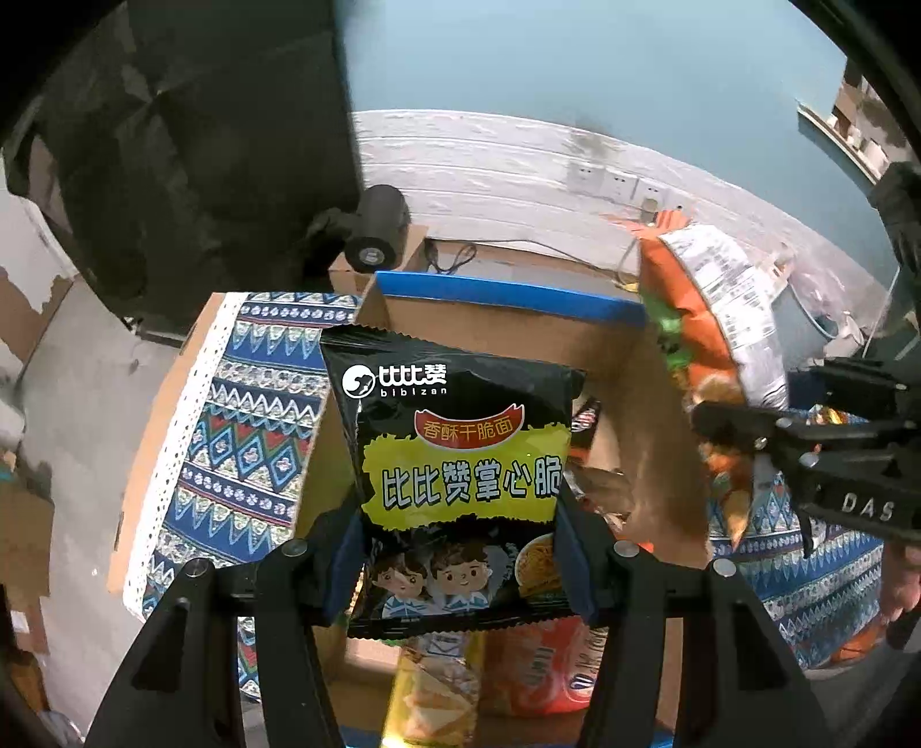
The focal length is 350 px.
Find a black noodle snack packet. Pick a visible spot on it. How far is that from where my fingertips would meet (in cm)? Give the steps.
Where the fingertips would meet: pixel (457, 480), depth ≈ 13.1 cm
Black noodle snack packet: pixel (459, 440), depth ≈ 9.9 cm
Forward = object depth - fingertip depth = 9.9 - 13.1 = -3.2 cm
Right of the fingertips ≈ 0.0 cm
Down from the fingertips ≈ -2.0 cm
Straight-line distance = √(forward² + right² + down²) = √((-3.2)² + 0.0² + (-2.0)²) = 3.8 cm
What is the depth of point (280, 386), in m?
0.323
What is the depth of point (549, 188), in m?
0.727
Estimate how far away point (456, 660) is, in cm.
13.1
